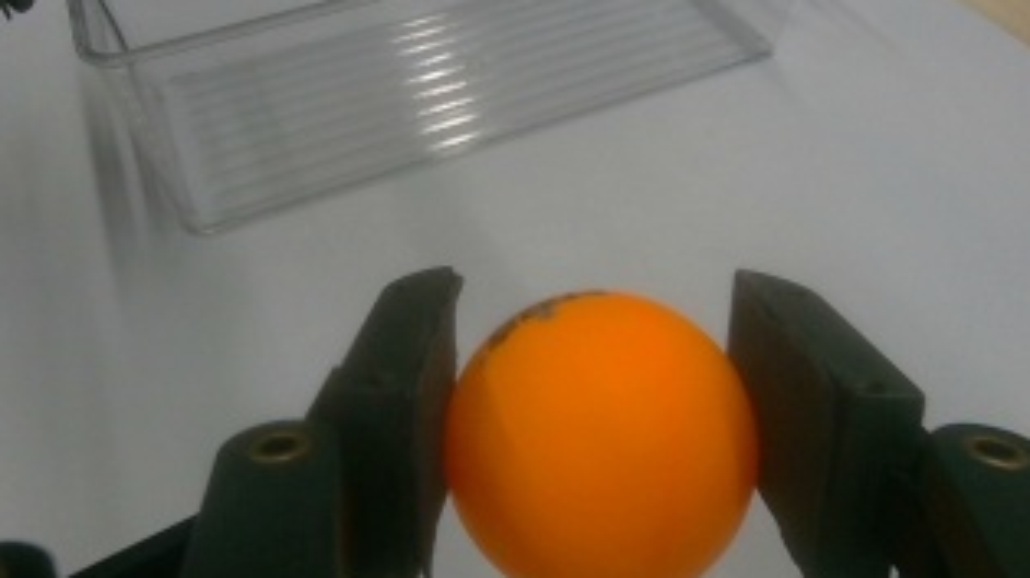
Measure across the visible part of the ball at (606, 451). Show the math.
Actual size ≈ 3.3 cm
Opposite edges: (447, 451), (756, 451)
Size in the image = 756 − 447 = 309 px
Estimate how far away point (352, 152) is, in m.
0.255
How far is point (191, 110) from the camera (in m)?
0.209
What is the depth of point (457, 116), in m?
0.263
